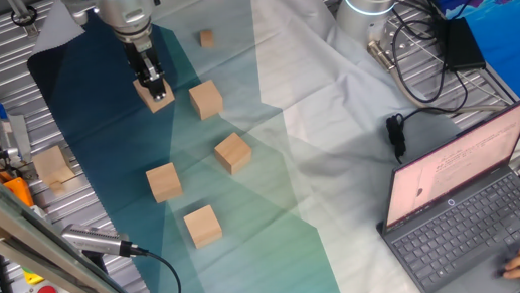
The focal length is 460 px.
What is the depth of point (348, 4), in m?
1.091
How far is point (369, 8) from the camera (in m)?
1.063
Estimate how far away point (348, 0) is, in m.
1.083
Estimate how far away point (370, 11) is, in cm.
107.1
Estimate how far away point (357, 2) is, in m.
1.063
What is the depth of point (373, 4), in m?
1.051
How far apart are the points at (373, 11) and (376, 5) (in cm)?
2.0
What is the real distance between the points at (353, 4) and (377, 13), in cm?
6.0
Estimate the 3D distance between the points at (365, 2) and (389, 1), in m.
0.057
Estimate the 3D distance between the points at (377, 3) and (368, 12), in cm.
3.3
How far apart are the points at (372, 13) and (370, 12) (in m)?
0.006
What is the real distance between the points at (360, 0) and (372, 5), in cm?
3.0
